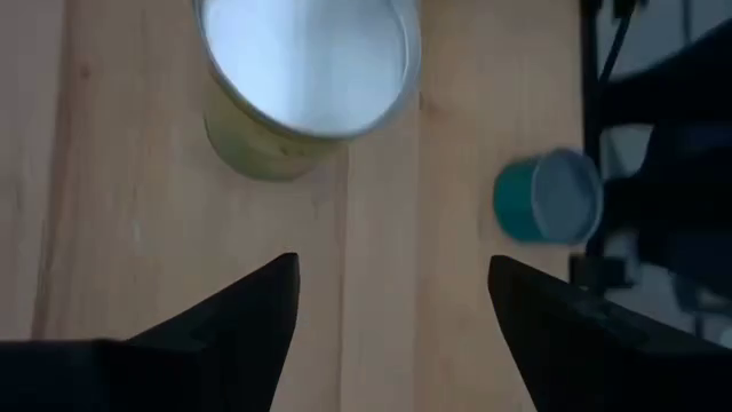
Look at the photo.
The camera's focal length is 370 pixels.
whether the white-topped can at [304, 74] is farther from the viewer than the spot at pixel [512, 210] -> No
How distant is the white-topped can at [304, 74] from the spot at pixel [512, 210]? -> 17.8 cm
What distance separates the spot at pixel [286, 78] from the camera? -> 10.7 cm
Compared with the spot at pixel [300, 18], is the spot at pixel [221, 284] closer to the camera? -> No
how much deeper in the frame is the spot at pixel [405, 155] than the spot at pixel [528, 280] -> 14.2 cm
